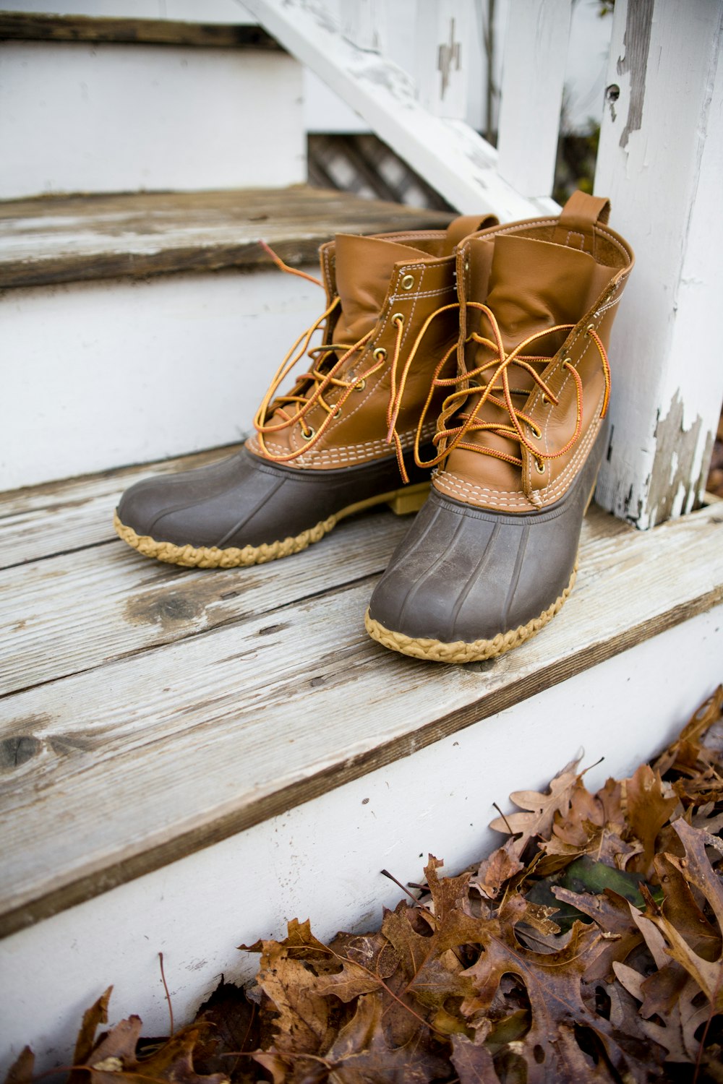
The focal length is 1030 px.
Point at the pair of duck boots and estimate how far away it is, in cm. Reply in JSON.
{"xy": [423, 413], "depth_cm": 68.7}
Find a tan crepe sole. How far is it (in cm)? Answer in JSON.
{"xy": [267, 548], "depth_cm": 70.1}
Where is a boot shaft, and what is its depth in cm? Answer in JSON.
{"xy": [567, 364], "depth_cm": 64.4}
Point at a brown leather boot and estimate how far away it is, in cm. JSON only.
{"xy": [510, 442], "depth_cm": 63.5}
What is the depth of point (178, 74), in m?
1.023
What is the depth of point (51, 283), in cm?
76.3
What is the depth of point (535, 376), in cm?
62.5
